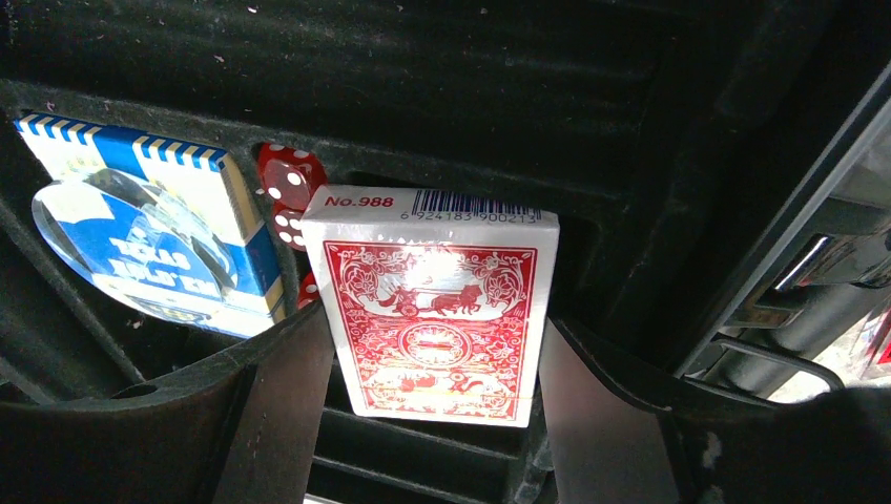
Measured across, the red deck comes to 63 millimeters.
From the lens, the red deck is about 118 millimeters away.
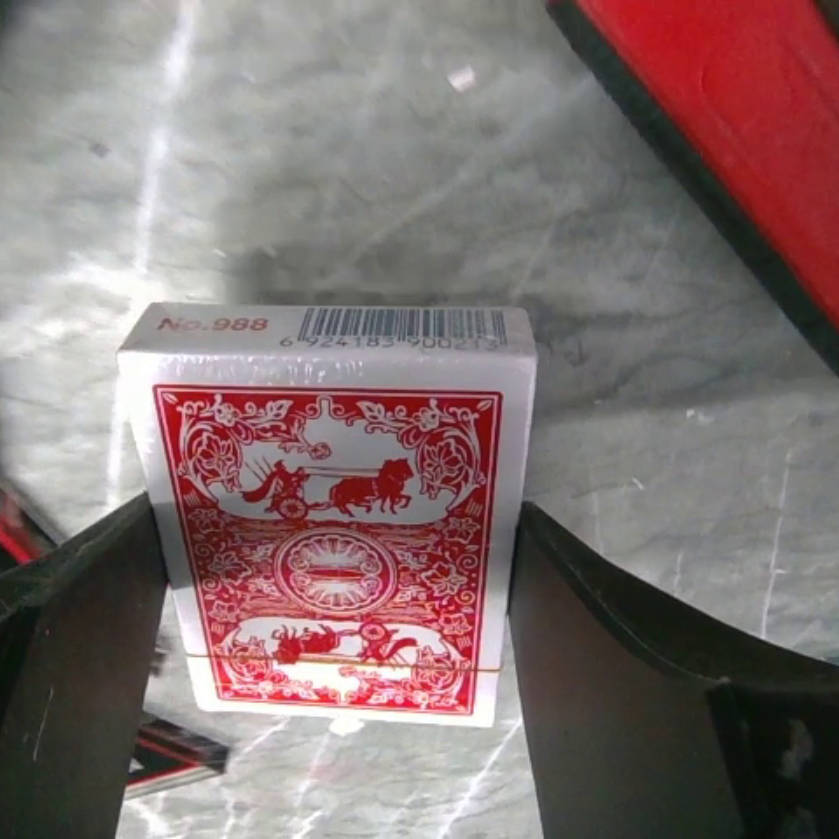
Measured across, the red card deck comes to 63 millimeters.
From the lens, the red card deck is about 131 millimeters away.
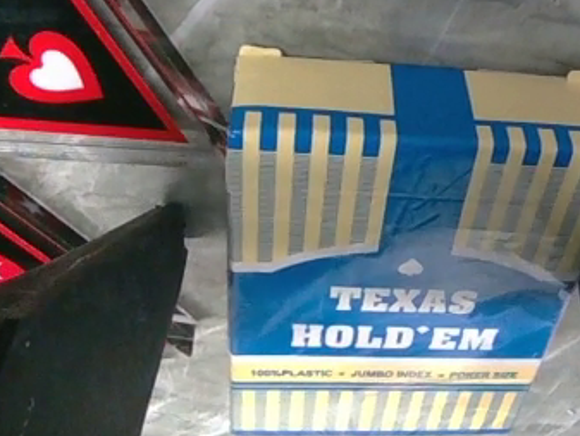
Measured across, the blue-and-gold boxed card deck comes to 63 millimeters.
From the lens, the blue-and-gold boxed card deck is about 131 millimeters away.
